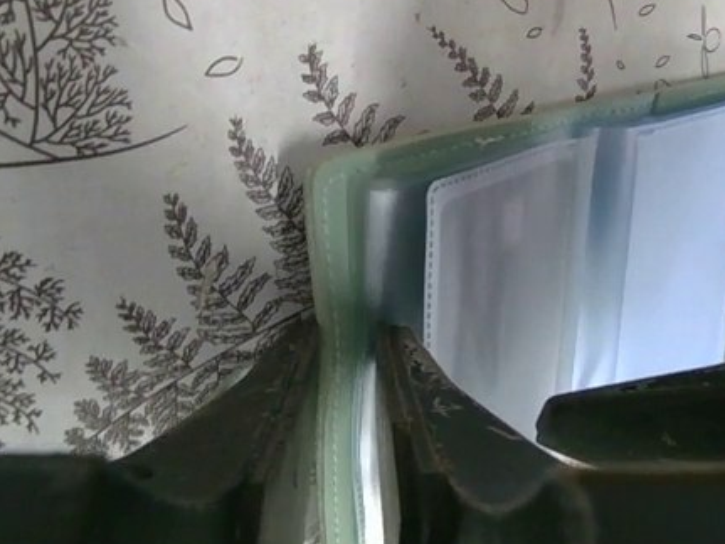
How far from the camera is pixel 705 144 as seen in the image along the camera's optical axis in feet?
0.62

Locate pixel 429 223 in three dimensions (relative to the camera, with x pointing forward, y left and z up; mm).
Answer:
(147, -14, 10)

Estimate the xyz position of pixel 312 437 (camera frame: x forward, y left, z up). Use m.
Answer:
(0.152, 0.011, -0.034)

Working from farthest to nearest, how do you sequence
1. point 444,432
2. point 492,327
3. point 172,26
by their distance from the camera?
point 492,327, point 172,26, point 444,432

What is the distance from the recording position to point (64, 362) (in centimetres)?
12.9

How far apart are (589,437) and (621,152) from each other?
6.8 centimetres

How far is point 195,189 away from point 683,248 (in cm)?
13.8

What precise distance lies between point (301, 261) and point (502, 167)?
0.05m

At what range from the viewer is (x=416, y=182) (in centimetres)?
14.6

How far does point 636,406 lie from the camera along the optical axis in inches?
5.65

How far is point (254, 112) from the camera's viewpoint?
132 millimetres

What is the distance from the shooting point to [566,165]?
0.548 feet

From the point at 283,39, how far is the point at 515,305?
81mm

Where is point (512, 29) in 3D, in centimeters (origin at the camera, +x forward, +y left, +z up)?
(15.6, -3.3, 5.3)

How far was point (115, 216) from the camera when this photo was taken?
0.409 feet

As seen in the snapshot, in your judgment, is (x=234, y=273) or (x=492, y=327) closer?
(x=234, y=273)

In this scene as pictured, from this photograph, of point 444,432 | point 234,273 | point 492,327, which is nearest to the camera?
point 444,432

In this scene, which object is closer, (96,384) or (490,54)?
(96,384)

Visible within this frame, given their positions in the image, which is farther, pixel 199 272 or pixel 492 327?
pixel 492 327

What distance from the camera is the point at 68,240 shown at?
0.12m

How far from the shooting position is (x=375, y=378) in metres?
0.14

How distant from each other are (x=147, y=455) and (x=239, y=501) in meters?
0.02
